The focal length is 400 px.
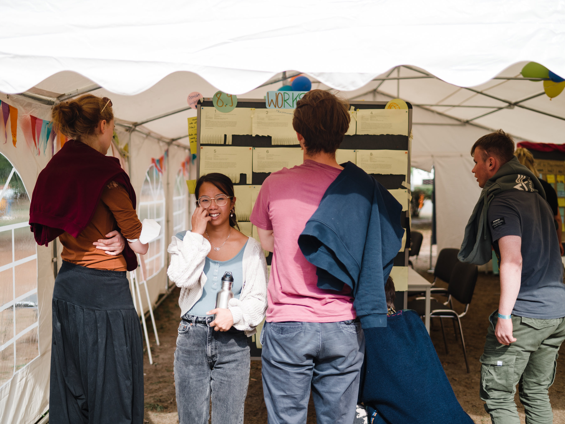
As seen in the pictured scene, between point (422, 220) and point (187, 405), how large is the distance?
65.1 feet

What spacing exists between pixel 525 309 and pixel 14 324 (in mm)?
2569

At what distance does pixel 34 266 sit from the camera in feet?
7.78

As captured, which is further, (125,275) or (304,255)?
(125,275)

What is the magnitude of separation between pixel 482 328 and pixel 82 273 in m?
4.69

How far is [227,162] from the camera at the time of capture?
2.34 m

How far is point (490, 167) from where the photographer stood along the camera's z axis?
1964mm

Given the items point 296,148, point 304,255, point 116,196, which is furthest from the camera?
point 296,148

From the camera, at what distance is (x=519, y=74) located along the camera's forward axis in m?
4.68

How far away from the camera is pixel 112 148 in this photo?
341cm

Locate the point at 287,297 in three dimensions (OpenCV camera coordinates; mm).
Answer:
(16, 278, 1304)

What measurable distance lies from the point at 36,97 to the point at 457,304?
568cm

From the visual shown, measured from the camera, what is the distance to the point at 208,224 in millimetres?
1676

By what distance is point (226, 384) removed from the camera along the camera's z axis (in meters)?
1.51

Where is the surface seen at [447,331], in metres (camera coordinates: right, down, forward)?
(1.91, 1.39, 4.66)

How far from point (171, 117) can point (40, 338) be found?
265 centimetres

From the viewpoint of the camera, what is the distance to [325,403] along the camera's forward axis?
1.31m

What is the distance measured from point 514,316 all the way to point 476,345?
2835mm

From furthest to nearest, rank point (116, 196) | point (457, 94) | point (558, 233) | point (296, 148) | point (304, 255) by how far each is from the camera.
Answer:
1. point (457, 94)
2. point (558, 233)
3. point (296, 148)
4. point (116, 196)
5. point (304, 255)

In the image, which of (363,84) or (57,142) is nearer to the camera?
(363,84)

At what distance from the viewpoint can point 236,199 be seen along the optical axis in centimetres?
216

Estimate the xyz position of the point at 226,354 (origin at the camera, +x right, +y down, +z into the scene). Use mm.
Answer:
(-214, 542, 1517)

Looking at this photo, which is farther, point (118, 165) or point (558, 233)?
point (558, 233)
